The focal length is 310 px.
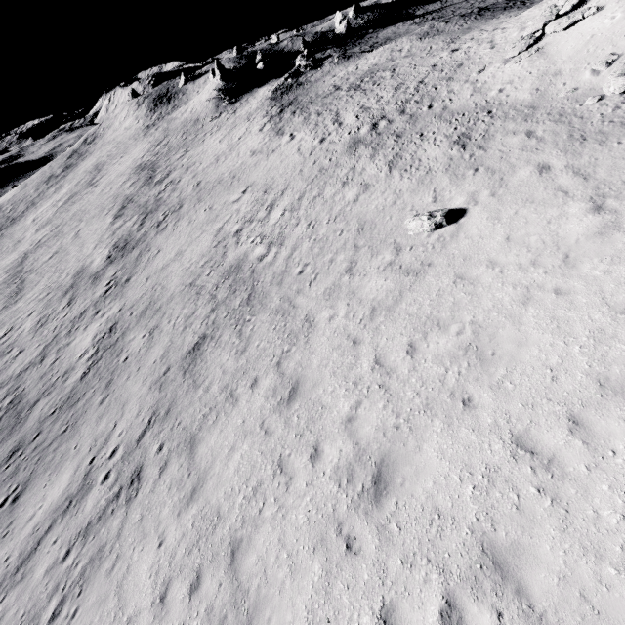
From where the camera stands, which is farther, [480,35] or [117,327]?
[480,35]

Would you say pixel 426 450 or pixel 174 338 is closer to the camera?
pixel 426 450

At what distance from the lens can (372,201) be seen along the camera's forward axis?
16.8 meters

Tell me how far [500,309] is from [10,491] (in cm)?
1950

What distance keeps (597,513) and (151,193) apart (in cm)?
3999

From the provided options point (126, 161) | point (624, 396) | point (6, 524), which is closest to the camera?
point (624, 396)

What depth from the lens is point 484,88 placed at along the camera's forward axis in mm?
18781

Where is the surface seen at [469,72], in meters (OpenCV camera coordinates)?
(10.64, -16.28, 21.22)

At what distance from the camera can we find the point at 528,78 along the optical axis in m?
16.9

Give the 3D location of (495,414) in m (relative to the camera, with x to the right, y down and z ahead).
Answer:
(4.17, 2.33, 7.12)

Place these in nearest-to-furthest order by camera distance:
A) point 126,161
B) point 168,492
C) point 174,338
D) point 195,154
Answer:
point 168,492 < point 174,338 < point 195,154 < point 126,161

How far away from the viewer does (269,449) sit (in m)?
9.48

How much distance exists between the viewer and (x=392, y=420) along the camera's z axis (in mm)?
8250

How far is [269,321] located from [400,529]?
9.54 meters

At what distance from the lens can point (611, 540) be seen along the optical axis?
4977 mm

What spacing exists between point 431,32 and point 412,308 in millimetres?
40712

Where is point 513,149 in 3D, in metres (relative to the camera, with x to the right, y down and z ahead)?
(9.02, -7.30, 14.04)

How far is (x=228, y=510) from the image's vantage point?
8.73 metres

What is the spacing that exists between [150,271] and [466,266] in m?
20.7

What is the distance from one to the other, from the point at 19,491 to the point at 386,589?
14.9 meters

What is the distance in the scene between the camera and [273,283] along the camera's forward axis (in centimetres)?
1616

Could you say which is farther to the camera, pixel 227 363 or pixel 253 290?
pixel 253 290

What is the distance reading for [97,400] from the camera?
15.0m
